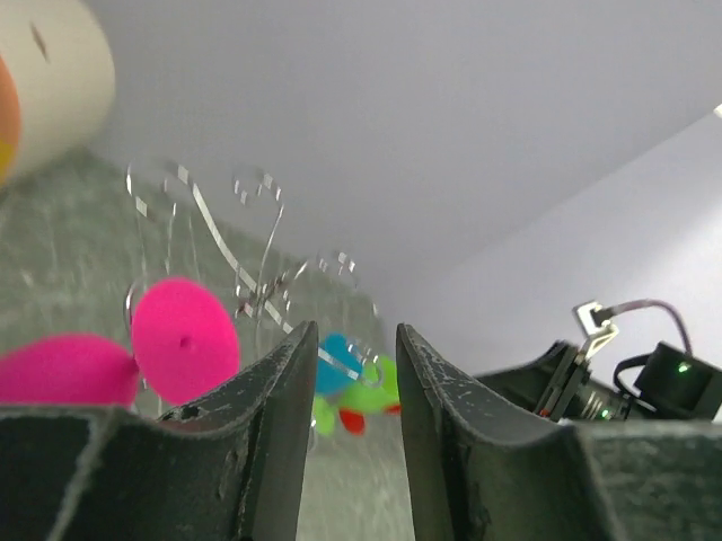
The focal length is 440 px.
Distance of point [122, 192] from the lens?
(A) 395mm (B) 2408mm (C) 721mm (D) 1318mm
C
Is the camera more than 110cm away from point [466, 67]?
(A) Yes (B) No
B
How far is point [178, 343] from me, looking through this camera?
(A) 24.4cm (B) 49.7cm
A
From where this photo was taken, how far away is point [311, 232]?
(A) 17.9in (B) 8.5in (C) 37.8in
C
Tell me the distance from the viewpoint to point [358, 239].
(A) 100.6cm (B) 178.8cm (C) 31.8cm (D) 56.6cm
A
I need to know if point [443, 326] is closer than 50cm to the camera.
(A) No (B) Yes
A
